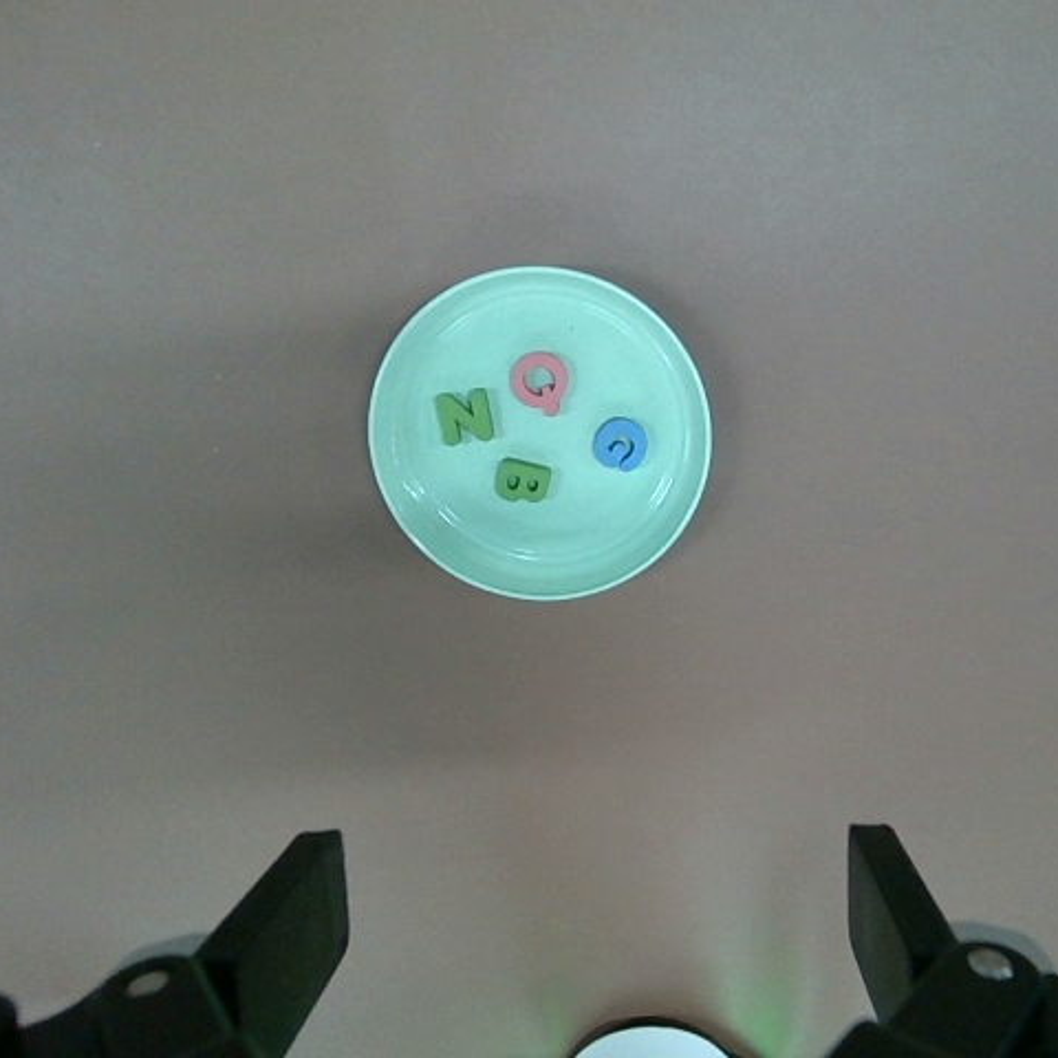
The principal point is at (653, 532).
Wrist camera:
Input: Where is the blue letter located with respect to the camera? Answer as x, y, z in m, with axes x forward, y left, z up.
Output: (0.516, 0.017, 0.052)
